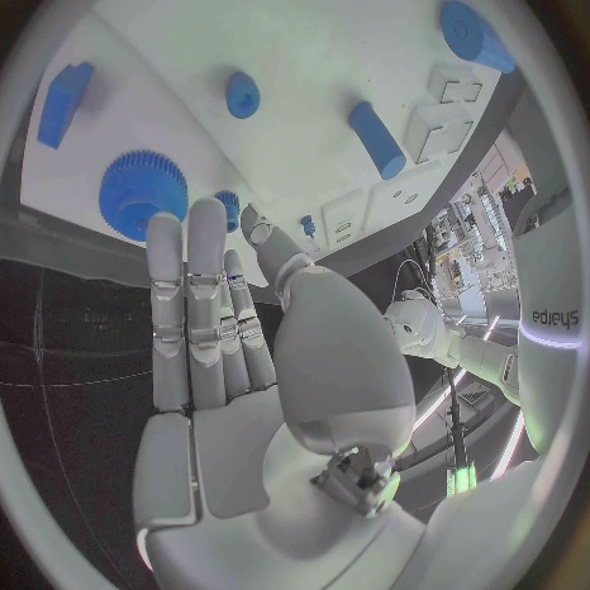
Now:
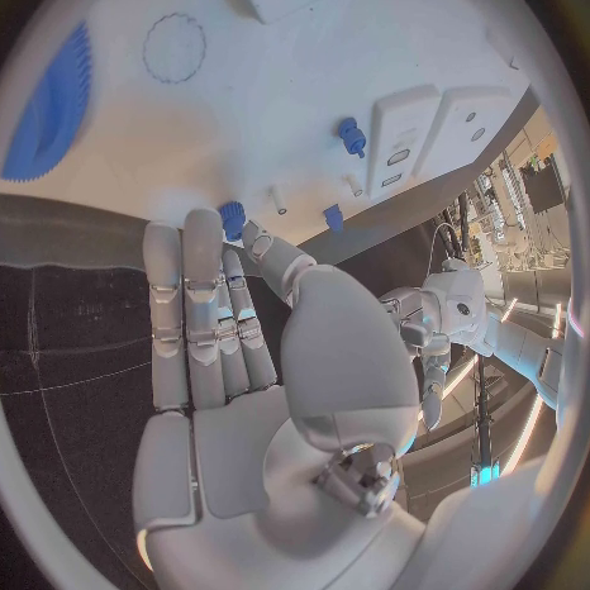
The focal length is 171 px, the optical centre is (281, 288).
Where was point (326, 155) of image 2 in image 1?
[294, 232]
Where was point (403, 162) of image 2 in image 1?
[348, 228]
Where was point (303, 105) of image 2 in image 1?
[280, 216]
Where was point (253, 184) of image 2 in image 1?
[252, 248]
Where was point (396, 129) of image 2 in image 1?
[337, 216]
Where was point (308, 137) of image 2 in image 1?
[283, 227]
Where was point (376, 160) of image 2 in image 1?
[327, 231]
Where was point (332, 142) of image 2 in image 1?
[297, 227]
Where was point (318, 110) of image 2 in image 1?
[288, 216]
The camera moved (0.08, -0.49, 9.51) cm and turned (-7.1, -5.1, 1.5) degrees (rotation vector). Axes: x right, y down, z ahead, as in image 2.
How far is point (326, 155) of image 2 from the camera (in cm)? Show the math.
Match in image 1: (294, 232)
Lens distortion: too large to triangulate
Estimated depth: about 11.0 cm
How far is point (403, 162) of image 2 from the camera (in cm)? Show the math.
Match in image 1: (348, 228)
Lens distortion: too large to triangulate
Estimated depth: about 12.4 cm
